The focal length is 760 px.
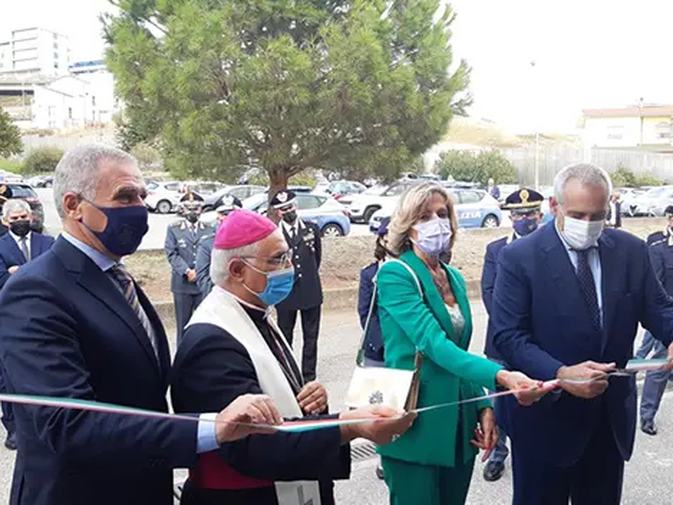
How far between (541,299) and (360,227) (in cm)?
2571

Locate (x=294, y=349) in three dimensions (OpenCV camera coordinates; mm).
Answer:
(-511, 1188, 9304)

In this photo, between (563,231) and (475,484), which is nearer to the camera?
(563,231)

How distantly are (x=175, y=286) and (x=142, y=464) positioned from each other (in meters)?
6.98

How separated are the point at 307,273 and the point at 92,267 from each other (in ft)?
18.9

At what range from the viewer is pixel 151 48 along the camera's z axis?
1303 centimetres

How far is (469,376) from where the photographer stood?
3.15 m

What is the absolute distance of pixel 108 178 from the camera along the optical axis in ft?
7.34

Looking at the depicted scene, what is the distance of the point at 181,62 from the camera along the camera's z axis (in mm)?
12641

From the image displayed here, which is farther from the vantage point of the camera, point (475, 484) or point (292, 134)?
point (292, 134)

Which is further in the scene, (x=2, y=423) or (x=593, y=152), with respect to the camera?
(x=593, y=152)

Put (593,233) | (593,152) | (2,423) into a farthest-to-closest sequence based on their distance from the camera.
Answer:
1. (593,152)
2. (2,423)
3. (593,233)

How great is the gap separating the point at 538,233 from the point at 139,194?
1813 mm

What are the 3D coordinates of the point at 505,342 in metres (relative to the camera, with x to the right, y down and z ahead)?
(0.73, 0.39, 3.28)

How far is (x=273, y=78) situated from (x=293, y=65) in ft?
1.30

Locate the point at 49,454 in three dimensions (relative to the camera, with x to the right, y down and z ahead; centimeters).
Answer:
(-80, 56, 211)

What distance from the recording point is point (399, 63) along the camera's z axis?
44.3 feet

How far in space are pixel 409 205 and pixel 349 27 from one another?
32.7 feet

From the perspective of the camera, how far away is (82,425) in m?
1.92

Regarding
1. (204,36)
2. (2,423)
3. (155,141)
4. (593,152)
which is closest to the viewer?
(2,423)

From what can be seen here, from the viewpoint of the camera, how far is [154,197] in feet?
120

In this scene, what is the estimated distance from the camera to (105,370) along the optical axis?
6.93 ft

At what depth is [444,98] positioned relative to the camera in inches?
552
